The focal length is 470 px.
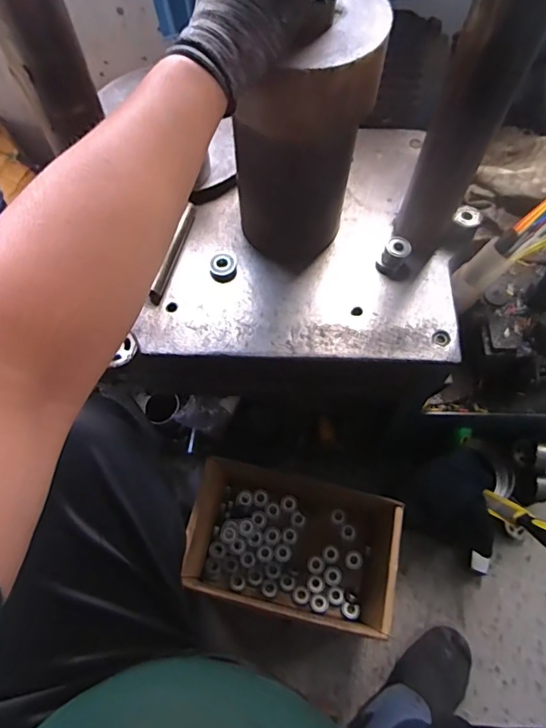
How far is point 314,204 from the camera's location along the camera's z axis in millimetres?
547

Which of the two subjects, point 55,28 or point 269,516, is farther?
point 269,516

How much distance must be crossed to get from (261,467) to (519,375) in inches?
17.97

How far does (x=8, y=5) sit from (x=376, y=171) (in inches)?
18.03

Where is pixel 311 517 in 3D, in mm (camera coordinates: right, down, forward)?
(70, 275, 844)

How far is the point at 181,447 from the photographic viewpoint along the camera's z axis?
909 mm

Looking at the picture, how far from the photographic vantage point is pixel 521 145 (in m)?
0.807

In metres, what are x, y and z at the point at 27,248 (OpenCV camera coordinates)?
(-0.121, -0.057, 0.231)

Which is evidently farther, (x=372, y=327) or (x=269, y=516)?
(x=269, y=516)

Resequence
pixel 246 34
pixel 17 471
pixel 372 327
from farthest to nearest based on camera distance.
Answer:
1. pixel 372 327
2. pixel 246 34
3. pixel 17 471

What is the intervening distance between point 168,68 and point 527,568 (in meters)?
0.920

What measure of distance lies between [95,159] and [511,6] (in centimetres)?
33.1

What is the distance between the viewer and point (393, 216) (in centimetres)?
62.4

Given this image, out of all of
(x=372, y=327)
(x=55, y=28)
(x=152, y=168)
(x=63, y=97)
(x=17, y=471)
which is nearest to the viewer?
(x=17, y=471)

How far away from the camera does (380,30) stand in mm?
386

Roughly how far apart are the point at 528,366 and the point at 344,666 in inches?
21.99

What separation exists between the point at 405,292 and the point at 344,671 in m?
0.621

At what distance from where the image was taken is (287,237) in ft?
1.897

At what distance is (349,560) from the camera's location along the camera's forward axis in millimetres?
804

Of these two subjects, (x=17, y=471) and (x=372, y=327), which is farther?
(x=372, y=327)

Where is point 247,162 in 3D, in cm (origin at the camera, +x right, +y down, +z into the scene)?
(-2.8, -22.0, 51.4)

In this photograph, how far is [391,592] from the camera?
640mm

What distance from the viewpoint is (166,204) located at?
299 millimetres
